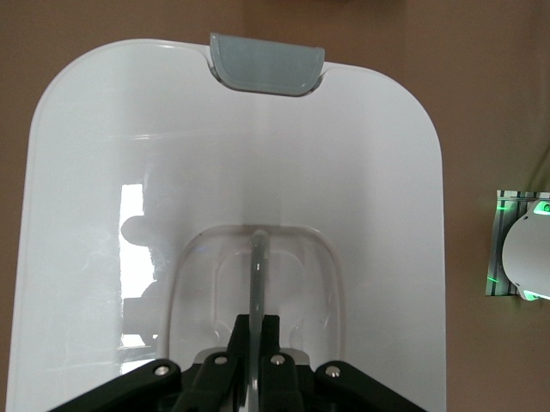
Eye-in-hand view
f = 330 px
Of the two, point (458, 251) and point (243, 215), the farther is point (458, 251).
Point (371, 14) lies at roughly 50 cm from the camera.
From the lens, point (538, 339) is about 64 cm away.
The distance between the lens and point (139, 295) is 19 cm.
The distance from the camera to point (62, 307) is 17 cm.
Measured from the camera, point (150, 15) is 42 cm away.
